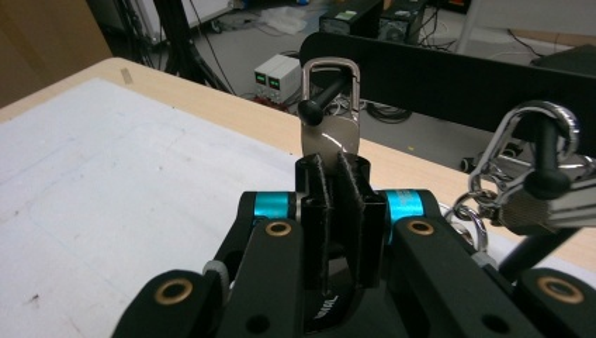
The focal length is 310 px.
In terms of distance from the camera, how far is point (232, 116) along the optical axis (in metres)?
0.433

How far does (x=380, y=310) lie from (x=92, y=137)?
1.276ft

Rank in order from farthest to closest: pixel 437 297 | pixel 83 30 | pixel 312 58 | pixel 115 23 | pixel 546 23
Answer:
1. pixel 115 23
2. pixel 83 30
3. pixel 546 23
4. pixel 312 58
5. pixel 437 297

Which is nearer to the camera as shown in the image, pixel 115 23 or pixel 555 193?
pixel 555 193

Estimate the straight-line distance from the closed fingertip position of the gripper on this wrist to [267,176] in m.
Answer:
0.218

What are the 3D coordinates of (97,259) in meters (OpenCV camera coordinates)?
(-0.173, 0.079, 0.263)

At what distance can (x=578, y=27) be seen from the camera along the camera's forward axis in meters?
1.258

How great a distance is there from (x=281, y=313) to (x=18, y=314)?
295mm

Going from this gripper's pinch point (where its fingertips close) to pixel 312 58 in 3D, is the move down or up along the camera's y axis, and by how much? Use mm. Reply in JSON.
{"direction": "up", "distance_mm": 48}

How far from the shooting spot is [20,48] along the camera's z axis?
1288 mm

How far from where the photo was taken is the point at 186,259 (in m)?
0.262

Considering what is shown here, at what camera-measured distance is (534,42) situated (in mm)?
1801

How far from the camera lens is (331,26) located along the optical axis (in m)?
1.367

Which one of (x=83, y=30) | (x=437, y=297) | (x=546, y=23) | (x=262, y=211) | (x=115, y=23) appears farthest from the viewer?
(x=115, y=23)

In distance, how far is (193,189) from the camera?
1.043 ft

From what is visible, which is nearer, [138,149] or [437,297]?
[437,297]

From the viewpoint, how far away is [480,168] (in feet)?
0.378

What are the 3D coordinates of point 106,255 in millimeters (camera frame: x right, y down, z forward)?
(-168, 76, 266)

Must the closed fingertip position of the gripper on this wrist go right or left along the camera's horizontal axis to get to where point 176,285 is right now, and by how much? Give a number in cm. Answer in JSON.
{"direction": "left", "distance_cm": 3.2}

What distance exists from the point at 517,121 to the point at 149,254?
277mm

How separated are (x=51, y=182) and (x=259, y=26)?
2.034 meters

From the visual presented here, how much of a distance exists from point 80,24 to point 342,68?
71.04 inches

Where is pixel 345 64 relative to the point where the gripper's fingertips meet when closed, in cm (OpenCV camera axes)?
(0.9, -4.7, 0.1)

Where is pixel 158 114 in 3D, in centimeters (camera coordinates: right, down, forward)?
(-18.9, -7.4, 41.3)

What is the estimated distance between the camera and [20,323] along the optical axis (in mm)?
229

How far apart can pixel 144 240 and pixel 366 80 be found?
0.828ft

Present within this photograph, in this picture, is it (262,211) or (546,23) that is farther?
(546,23)
